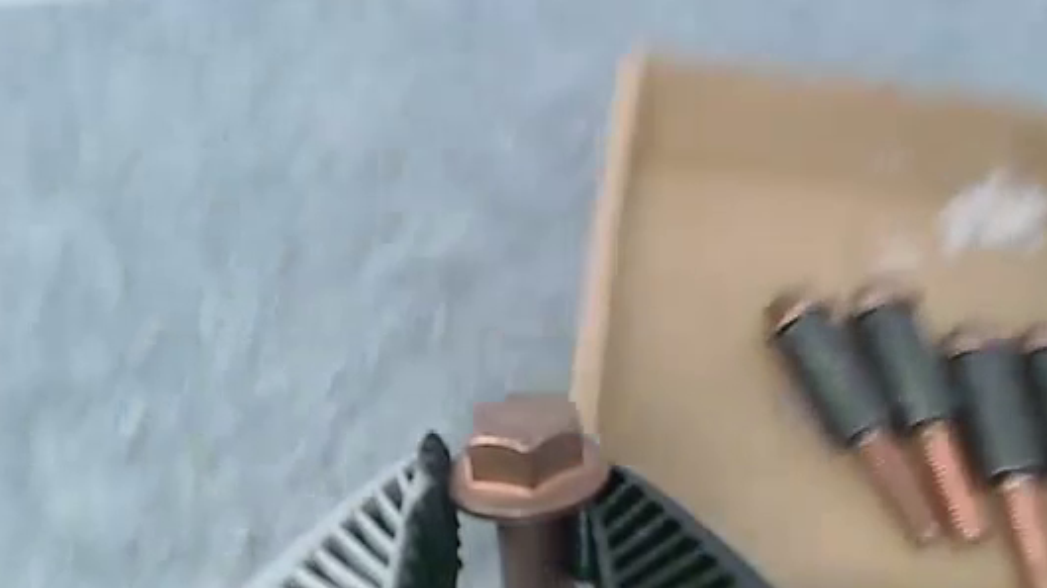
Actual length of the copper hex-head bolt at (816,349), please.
Estimated 7.2 cm.
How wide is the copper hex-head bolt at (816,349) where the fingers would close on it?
About 1.6 cm.
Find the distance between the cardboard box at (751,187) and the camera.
28.4 cm.
